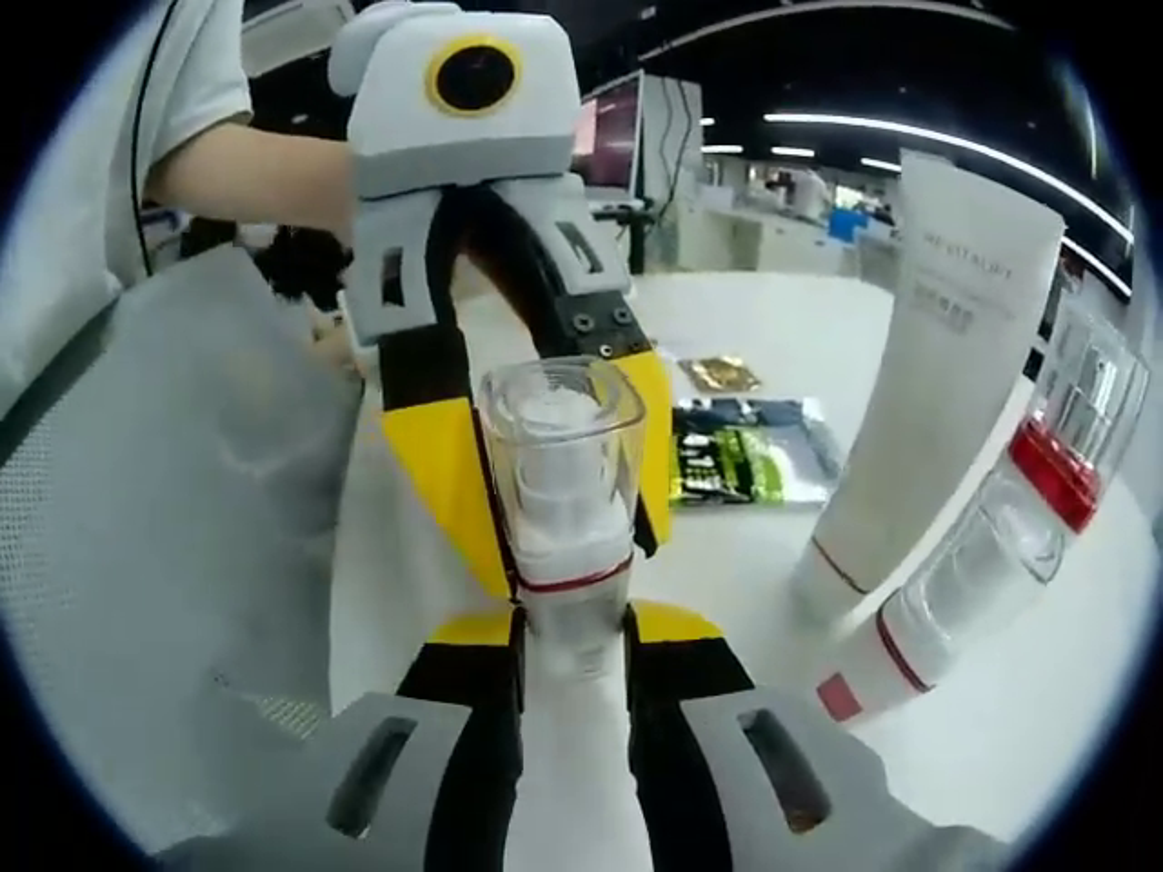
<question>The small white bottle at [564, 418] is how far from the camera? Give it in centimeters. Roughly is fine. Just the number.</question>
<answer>7</answer>
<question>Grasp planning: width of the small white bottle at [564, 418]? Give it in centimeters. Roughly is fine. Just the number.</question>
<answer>3</answer>
